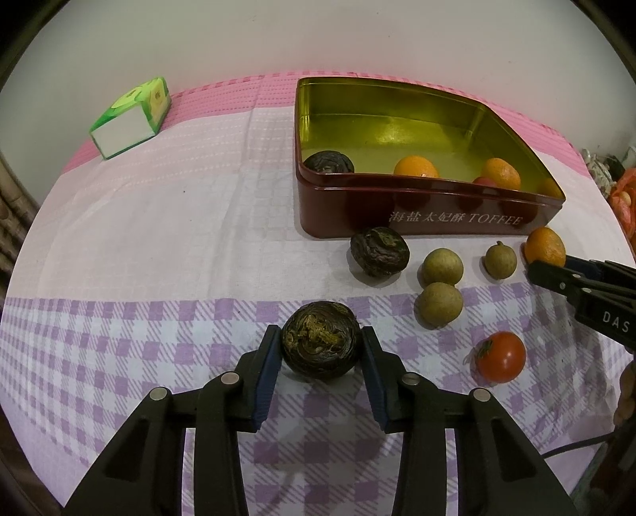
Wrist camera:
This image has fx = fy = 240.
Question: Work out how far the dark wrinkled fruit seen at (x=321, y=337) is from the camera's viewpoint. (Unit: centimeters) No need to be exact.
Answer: It's about 10 cm away.

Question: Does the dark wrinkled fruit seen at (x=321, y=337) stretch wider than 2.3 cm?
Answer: Yep

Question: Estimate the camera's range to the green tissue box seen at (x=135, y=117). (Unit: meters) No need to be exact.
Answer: Maybe 0.20 m.

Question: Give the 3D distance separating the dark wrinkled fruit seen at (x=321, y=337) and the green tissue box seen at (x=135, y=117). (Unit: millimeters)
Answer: 342 mm

